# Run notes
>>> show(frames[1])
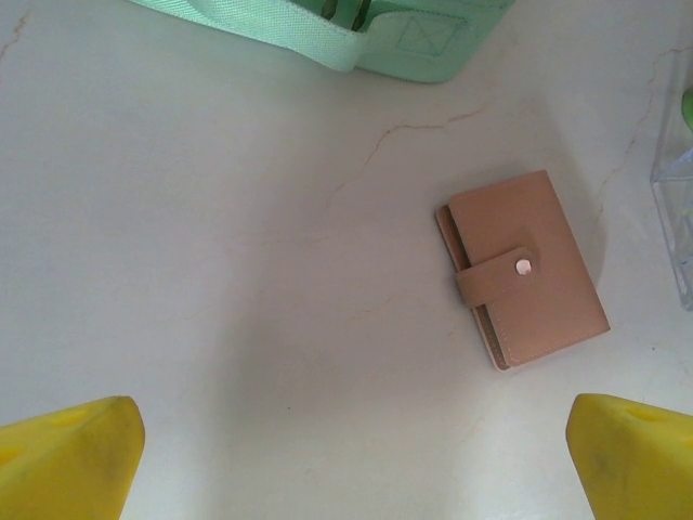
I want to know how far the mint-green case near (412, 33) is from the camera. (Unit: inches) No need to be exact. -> ~9 in
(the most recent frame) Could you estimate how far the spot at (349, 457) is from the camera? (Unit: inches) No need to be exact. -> ~9 in
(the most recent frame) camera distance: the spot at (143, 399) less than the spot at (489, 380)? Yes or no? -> yes
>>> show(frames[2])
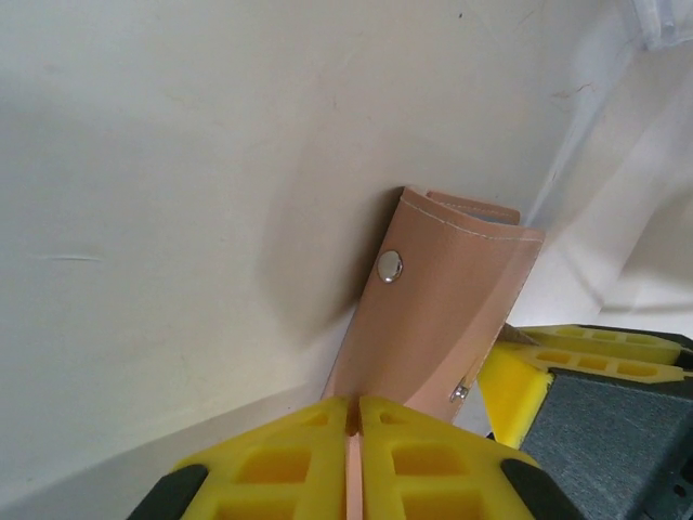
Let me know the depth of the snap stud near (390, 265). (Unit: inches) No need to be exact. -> ~4 in
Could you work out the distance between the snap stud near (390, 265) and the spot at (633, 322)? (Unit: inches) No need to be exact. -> ~25 in
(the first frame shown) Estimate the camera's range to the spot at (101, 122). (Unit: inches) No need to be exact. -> ~9 in
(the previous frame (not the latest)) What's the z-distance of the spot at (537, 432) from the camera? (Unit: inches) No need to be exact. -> ~10 in
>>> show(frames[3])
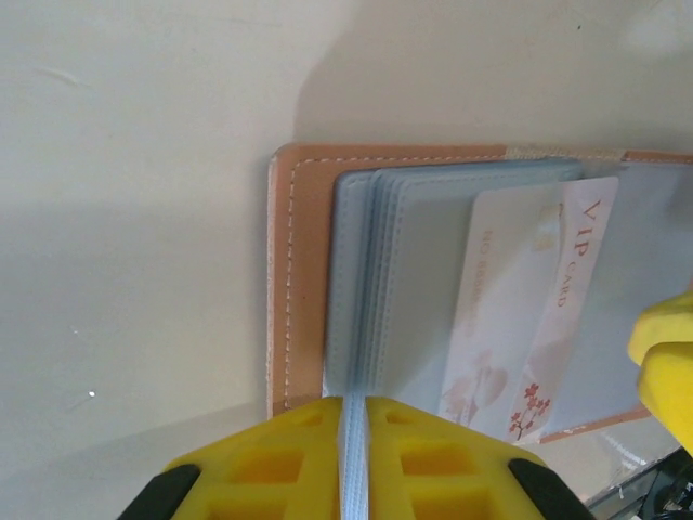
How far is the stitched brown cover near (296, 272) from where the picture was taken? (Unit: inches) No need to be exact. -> ~3 in
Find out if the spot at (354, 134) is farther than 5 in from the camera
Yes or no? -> no
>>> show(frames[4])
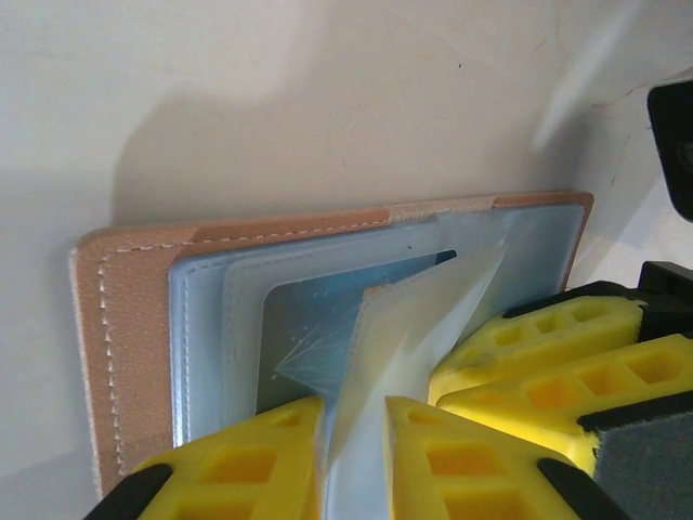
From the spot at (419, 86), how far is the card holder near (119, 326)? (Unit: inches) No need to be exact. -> ~3 in
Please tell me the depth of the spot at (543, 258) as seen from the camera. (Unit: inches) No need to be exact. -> ~6 in
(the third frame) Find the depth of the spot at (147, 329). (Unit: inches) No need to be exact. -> ~3 in
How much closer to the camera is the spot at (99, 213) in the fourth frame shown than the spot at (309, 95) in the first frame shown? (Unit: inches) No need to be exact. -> 8 in
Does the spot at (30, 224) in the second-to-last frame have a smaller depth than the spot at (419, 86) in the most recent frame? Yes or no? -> yes
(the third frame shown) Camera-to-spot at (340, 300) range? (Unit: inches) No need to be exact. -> ~3 in
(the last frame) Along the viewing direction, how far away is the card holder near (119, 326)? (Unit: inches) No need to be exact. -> ~3 in
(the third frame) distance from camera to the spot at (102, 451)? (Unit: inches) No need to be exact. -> ~3 in
